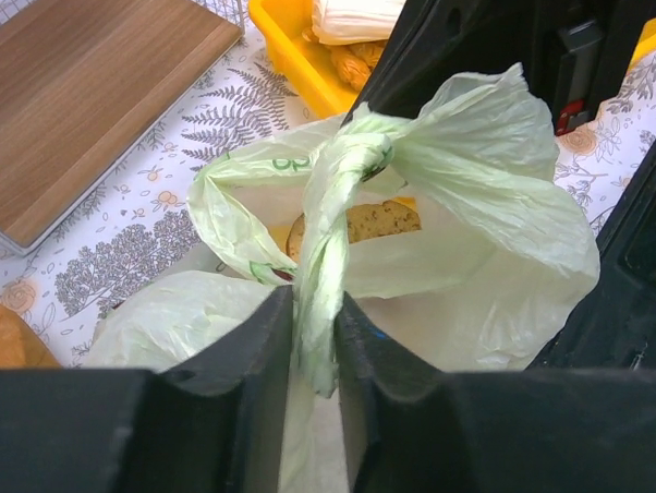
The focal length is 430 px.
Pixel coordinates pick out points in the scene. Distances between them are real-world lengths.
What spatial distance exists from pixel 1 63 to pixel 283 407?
1.516 ft

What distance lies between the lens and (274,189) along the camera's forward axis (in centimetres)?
23.5

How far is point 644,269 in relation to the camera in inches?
15.32

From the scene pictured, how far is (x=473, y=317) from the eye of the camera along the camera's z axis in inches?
7.62

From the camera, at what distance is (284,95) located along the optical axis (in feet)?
1.384

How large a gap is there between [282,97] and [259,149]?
0.223 m

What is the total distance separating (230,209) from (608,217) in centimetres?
36.6

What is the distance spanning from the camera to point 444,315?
0.665 feet

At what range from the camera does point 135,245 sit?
355mm

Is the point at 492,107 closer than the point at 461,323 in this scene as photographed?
Yes

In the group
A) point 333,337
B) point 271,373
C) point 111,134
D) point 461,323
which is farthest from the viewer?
point 111,134

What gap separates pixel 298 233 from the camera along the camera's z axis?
0.252 metres

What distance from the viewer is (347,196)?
0.133 m

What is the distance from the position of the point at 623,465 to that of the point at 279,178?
0.668 ft

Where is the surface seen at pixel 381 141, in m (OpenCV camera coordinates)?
(0.018, -0.036, 0.146)

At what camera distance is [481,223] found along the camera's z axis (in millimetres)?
154

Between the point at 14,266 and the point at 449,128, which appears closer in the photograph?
the point at 449,128

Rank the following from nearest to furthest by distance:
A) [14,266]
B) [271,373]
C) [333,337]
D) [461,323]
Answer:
[271,373], [333,337], [461,323], [14,266]

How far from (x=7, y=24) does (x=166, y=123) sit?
0.194m

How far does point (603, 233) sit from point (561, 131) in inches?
11.25

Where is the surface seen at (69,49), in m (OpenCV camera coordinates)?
(-0.251, -0.191, 0.403)

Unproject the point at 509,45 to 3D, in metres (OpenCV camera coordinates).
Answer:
(0.064, -0.071, 0.151)

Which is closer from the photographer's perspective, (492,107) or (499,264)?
(492,107)
